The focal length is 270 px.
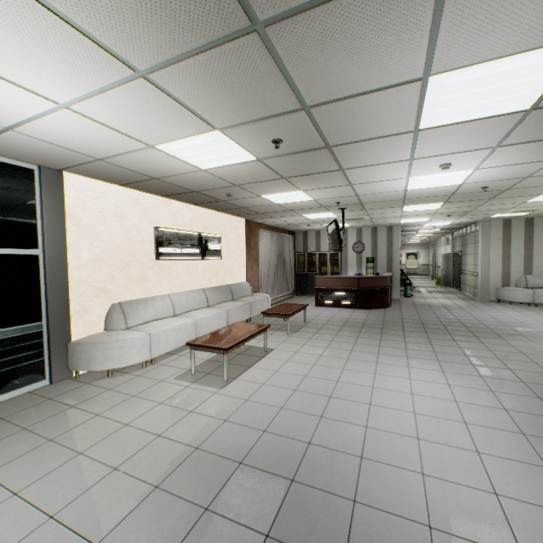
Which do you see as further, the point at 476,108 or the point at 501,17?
the point at 476,108

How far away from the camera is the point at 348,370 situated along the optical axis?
4.50m

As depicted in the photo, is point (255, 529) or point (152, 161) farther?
point (152, 161)

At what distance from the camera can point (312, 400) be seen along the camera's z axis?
3.57 meters

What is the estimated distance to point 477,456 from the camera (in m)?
2.51

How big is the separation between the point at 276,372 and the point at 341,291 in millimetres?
6204

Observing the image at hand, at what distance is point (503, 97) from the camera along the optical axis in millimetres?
2479

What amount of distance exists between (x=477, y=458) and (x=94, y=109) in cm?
481

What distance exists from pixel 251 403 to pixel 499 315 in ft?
29.3

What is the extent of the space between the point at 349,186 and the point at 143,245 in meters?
4.39

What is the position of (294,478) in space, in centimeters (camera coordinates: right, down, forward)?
(20, 175, 230)

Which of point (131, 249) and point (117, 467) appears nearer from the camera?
point (117, 467)

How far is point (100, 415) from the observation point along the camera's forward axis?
3291 millimetres

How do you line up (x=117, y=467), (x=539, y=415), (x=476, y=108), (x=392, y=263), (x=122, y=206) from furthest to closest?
(x=392, y=263) > (x=122, y=206) > (x=539, y=415) > (x=476, y=108) > (x=117, y=467)

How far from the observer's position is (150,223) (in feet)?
19.2

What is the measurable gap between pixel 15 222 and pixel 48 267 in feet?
2.38

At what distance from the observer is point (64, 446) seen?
2.74 meters

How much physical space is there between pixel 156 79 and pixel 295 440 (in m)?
3.50

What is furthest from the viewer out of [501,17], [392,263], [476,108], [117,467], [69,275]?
[392,263]

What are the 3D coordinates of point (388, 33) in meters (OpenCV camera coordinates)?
(0.75, -1.53, 1.75)

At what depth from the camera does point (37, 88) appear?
2.24 m

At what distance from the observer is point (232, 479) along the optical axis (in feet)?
7.52

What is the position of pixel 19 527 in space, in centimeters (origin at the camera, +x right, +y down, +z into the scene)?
(-177, 180, 191)
